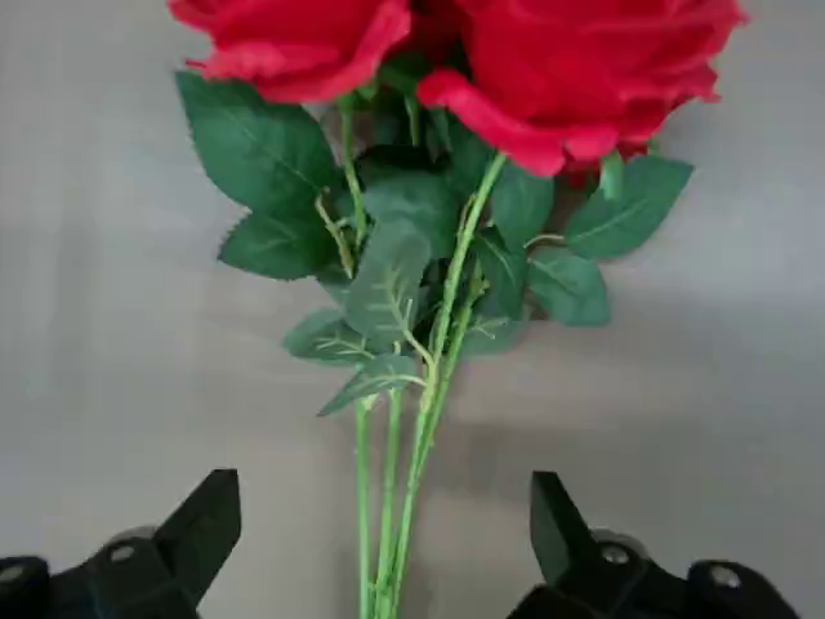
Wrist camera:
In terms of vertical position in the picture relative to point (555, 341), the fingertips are further down.
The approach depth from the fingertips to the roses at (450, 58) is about 0.6 in.
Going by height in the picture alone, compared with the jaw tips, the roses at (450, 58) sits higher.
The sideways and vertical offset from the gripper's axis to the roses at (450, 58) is 0.8 in to the right and 5.1 in up.
